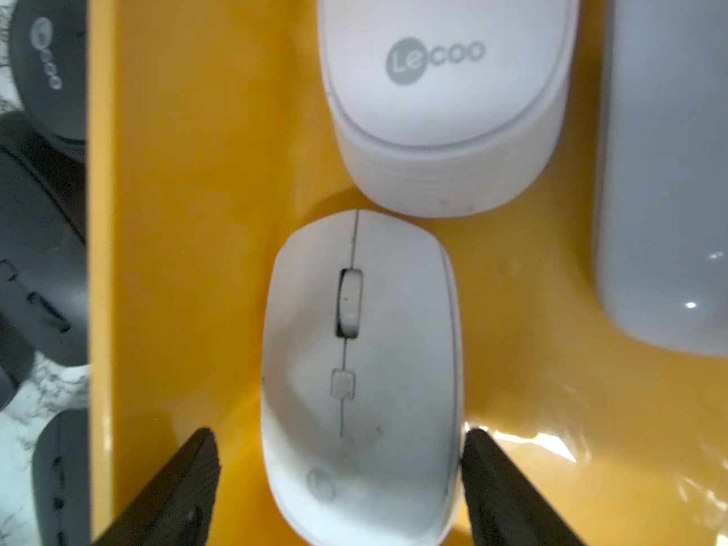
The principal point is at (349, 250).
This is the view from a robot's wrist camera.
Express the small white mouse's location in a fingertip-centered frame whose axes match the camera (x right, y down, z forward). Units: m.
[0.004, -0.020, -0.005]
